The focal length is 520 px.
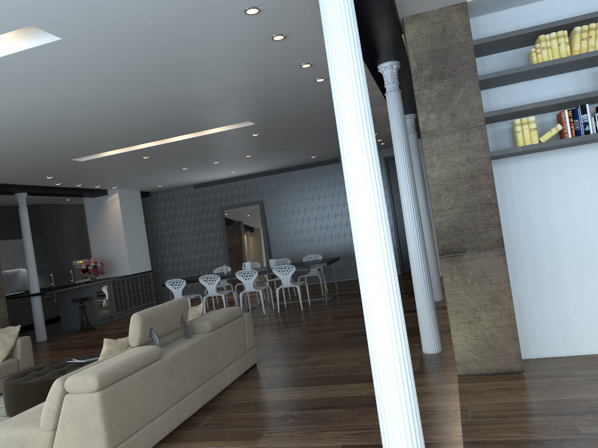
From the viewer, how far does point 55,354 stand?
822 cm

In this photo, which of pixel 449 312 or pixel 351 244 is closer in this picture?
pixel 449 312

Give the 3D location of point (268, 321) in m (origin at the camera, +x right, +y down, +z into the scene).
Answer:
(-0.50, 1.58, 8.41)

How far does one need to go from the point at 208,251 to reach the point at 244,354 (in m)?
8.59

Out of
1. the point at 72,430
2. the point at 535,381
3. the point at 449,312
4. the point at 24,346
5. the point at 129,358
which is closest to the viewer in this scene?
the point at 72,430

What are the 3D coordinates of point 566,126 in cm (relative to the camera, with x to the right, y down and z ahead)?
(207, -75, 400)

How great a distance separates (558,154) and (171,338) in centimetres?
366

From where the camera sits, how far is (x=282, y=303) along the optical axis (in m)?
10.2

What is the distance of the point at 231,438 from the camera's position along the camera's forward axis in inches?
144

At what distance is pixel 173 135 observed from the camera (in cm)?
742

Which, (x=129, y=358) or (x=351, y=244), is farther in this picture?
(x=351, y=244)

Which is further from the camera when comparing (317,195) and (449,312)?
(317,195)

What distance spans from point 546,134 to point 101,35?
11.3 feet

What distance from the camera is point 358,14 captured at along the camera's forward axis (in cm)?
381

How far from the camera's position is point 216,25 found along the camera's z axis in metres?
3.88

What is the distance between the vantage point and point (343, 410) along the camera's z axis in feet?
12.8

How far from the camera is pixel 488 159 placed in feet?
13.5

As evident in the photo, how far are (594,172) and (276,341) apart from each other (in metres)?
4.16

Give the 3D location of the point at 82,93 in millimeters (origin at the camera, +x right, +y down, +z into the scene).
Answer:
(-2085, -1254, 4976)

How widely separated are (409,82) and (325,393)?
364 cm

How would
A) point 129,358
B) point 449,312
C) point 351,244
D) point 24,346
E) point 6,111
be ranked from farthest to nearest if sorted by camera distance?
1. point 351,244
2. point 24,346
3. point 6,111
4. point 449,312
5. point 129,358

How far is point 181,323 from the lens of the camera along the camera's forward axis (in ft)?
15.0

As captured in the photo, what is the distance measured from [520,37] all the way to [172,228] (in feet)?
36.8
